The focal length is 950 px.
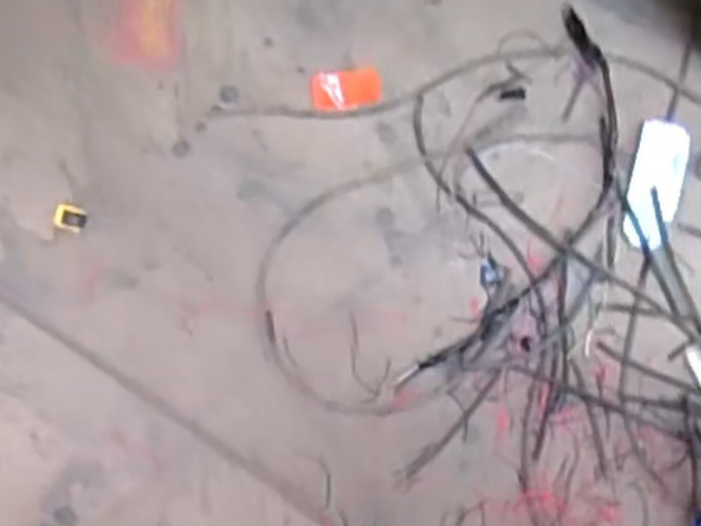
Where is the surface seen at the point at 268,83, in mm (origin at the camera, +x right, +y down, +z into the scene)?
(-61, -132, 705)

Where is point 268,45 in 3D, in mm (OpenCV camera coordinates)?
(-61, -162, 712)

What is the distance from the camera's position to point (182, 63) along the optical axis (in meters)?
0.708

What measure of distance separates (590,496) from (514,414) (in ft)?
0.246

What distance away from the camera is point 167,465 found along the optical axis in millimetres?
649

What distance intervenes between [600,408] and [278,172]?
0.927 feet

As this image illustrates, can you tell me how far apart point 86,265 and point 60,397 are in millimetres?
96

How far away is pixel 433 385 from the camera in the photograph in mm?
672

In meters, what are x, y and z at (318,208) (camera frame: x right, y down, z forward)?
(-0.023, -0.039, 0.690)

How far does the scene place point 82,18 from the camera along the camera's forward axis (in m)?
0.708

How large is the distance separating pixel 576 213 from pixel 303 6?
25.2 centimetres

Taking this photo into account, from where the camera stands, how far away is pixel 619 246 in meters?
0.691

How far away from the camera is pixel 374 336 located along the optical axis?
67.4cm

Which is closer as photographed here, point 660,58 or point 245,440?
point 245,440

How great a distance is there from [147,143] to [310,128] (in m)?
0.120

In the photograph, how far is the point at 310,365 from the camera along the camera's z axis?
2.188 feet

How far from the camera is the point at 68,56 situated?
2.305 ft

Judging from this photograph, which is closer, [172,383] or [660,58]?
[172,383]

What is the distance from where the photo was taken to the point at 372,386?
2.195 feet

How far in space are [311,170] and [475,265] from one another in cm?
13.6
